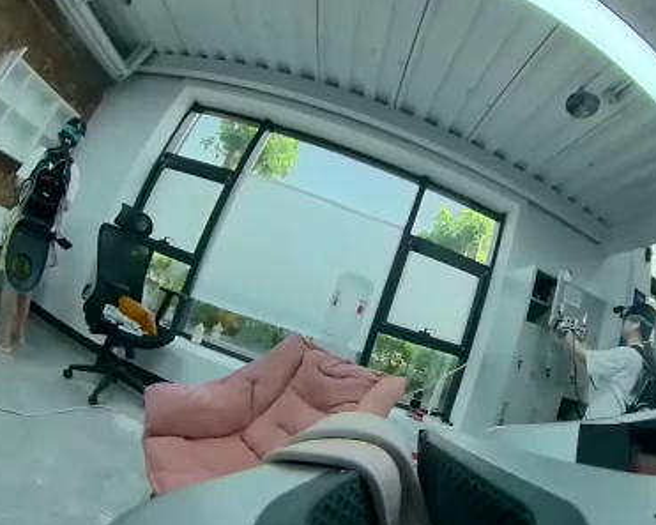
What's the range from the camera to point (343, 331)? 182.4 cm
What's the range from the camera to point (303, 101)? 245.8 cm
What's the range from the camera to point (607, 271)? 203.3 cm
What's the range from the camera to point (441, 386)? 221.7 cm
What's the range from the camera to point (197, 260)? 249.7 cm
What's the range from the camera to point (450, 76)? 175.4 cm
